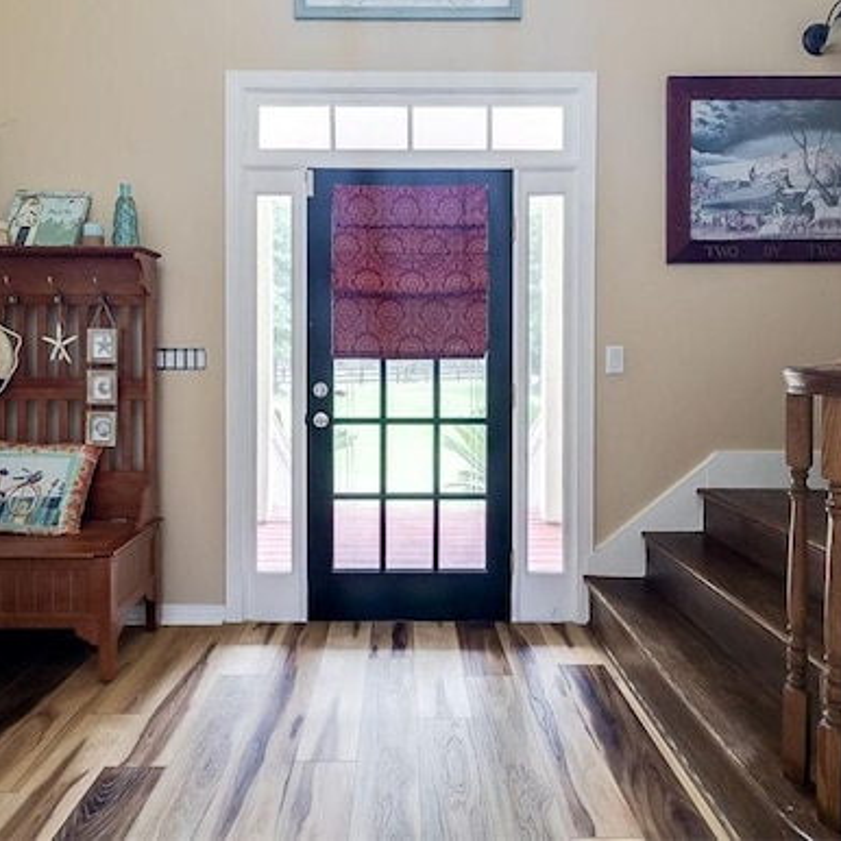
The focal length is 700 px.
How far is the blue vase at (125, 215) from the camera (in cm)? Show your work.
Edges: (125, 183), (125, 247)
Actual size ≈ 27.4 cm
Apparent size = 247 - 183 = 64 px
Distance = focal length · actual size / apparent size = 700 · 27.4 / 64 = 299.7 cm
